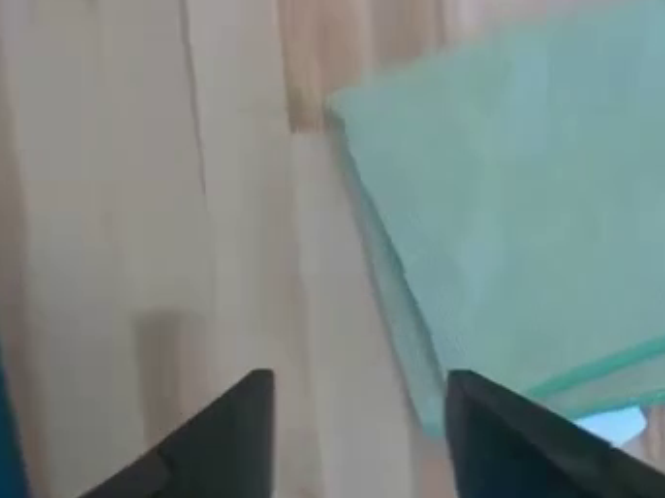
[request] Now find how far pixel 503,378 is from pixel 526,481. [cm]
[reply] approx 24.7 cm
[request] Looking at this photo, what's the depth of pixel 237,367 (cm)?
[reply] I'd estimate 31.1 cm.
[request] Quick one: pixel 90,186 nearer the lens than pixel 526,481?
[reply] no
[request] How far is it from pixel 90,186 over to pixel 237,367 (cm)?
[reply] Just about 11.7 cm.
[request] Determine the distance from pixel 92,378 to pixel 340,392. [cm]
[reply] I get 12.6 cm.
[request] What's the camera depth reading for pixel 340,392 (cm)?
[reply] That's 31.1 cm.
